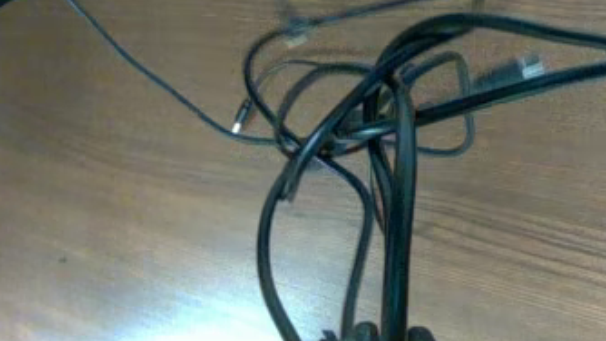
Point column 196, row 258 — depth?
That's 23.7 in.

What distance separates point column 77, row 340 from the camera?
I'd estimate 28.2 in.

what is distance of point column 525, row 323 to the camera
Roughly 15.7 in.

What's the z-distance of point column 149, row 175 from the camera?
Somewhere near 25.4 in.

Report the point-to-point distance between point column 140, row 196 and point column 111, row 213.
I get 2.0 in.

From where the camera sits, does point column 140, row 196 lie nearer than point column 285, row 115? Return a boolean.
false

